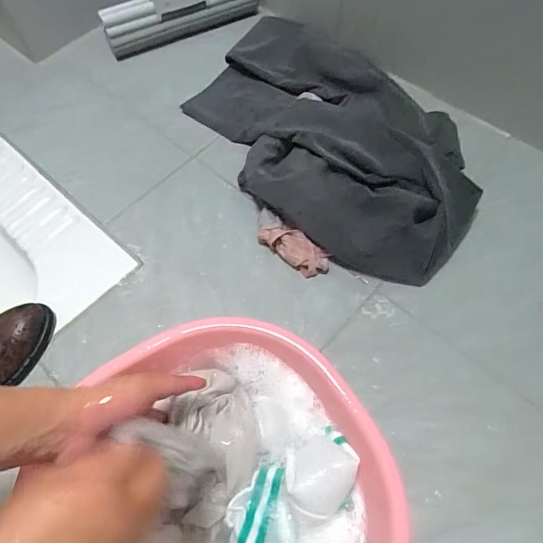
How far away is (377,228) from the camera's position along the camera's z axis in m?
0.610

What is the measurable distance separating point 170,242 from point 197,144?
0.707 ft

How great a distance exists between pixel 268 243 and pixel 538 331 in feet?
1.323

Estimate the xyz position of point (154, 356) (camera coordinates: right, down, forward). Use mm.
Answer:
(-128, 93, 480)

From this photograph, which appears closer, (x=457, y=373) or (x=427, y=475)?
(x=427, y=475)

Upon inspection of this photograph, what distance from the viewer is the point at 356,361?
58.9 cm

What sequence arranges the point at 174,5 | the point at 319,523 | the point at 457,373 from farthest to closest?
the point at 174,5 > the point at 457,373 > the point at 319,523

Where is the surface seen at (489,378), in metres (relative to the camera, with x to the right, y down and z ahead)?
(0.284, 0.140, 0.569)

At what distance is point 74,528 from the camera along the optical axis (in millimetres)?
269

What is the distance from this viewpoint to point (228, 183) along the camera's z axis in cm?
75.9

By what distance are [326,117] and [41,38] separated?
673 millimetres

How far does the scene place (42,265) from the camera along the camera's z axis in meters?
0.695

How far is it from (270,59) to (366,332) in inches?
22.42

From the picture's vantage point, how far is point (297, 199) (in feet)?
2.101

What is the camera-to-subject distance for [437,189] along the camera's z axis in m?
0.634

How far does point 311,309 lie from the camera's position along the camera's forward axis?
63.1cm

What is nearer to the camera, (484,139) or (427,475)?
(427,475)

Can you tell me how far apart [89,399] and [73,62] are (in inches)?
31.78

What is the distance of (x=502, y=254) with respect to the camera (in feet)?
2.195

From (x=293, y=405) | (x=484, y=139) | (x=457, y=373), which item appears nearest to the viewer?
(x=293, y=405)

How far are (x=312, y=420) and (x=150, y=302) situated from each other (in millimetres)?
302

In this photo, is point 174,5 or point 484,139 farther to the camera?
point 174,5

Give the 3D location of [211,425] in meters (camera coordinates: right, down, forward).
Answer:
(-0.065, 0.166, 0.472)
